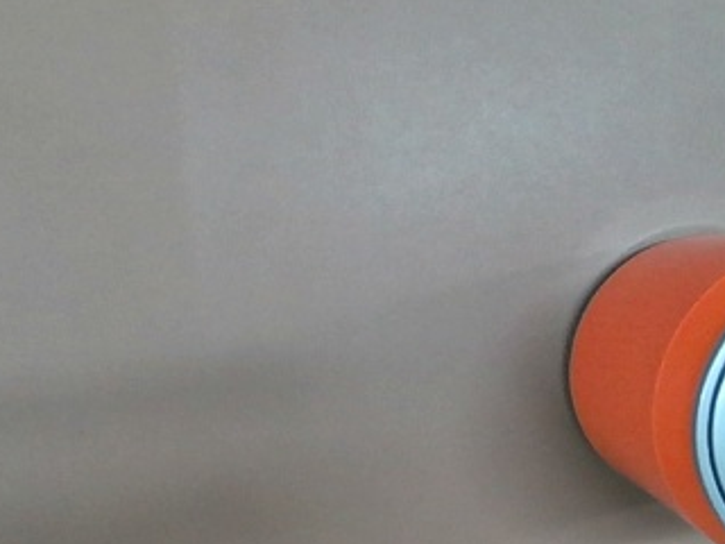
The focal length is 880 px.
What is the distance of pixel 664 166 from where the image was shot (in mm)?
626

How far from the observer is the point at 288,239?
61.9 cm

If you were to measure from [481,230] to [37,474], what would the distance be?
366mm

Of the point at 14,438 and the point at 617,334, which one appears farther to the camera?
the point at 14,438

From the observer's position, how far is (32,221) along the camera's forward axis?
2.007 feet

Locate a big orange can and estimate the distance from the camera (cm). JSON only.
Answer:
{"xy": [674, 388], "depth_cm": 45.9}

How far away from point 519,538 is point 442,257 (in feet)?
0.704

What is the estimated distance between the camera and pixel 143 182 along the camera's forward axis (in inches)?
24.16

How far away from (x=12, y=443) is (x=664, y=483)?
17.50 inches

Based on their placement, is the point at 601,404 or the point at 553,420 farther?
the point at 553,420

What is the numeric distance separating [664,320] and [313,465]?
0.267 m

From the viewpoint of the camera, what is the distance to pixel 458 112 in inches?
24.40

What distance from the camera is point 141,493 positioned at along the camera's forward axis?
62.3cm

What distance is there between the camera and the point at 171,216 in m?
0.615

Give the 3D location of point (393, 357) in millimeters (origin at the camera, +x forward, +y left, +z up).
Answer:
(626, -21, -61)

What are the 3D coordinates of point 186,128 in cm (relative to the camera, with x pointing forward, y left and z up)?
(61.3, 12.1, 9.8)

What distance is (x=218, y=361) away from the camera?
621mm
